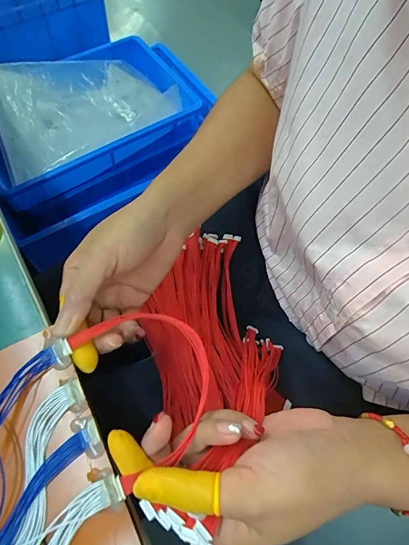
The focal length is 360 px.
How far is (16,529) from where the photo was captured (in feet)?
0.674

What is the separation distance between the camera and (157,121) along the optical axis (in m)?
0.702

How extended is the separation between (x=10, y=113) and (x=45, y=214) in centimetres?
19.6

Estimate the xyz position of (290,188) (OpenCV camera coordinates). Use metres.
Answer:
(0.065, -0.064, 0.279)

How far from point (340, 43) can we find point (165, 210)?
0.533ft

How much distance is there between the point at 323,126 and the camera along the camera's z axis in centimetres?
24.1

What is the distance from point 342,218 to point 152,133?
0.560 meters

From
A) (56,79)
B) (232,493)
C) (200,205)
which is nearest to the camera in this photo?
(232,493)

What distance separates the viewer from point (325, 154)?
0.245 m

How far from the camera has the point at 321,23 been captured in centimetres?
22.9

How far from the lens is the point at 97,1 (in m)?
1.041

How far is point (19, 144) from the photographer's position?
68.7 cm

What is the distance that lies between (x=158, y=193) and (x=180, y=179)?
0.093 feet

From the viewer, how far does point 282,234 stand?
1.144ft

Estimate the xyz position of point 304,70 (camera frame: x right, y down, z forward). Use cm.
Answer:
(6.7, -13.6, 24.8)

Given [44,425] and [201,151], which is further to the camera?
[201,151]

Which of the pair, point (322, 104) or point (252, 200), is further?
point (252, 200)

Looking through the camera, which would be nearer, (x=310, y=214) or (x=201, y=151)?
(x=310, y=214)

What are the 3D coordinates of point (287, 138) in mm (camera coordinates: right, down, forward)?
(62, -101, 278)

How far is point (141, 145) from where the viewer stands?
28.60 inches

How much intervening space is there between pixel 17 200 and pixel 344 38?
0.596 meters

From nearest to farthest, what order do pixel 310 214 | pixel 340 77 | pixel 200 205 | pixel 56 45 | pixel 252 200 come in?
pixel 340 77
pixel 310 214
pixel 200 205
pixel 252 200
pixel 56 45

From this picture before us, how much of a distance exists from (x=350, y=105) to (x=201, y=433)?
0.223 meters
